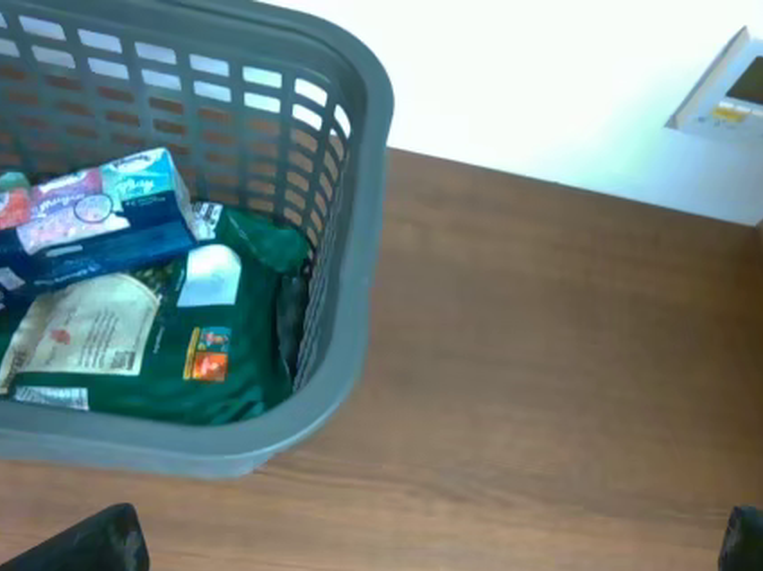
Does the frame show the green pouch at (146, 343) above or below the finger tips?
above
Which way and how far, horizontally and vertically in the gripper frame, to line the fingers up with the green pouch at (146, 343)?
left 8.4 in, down 4.7 in
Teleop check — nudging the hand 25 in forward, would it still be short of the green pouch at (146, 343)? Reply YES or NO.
NO
